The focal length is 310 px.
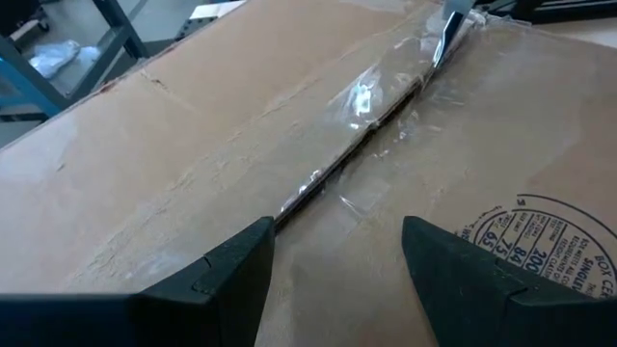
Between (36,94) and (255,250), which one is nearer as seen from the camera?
(255,250)

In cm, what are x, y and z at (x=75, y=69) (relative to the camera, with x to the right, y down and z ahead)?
(-99.8, -45.3, 131.0)

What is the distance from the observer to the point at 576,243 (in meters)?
0.099

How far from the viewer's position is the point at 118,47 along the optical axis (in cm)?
151.4

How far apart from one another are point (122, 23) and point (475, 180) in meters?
1.906

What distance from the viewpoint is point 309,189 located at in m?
0.125

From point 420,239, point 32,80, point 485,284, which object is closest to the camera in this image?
point 485,284

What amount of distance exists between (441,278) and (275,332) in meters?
0.055

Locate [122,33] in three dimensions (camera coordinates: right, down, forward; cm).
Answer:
(-94.4, -72.0, 155.1)

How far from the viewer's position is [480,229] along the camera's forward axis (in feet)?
0.348

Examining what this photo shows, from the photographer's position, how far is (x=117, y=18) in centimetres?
151.6

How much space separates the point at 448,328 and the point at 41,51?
1.873 metres

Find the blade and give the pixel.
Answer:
(448,30)

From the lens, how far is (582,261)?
97 mm

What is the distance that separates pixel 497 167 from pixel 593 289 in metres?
0.048

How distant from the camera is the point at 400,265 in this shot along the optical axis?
0.106 metres

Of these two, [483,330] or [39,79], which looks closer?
[483,330]

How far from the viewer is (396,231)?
112 millimetres
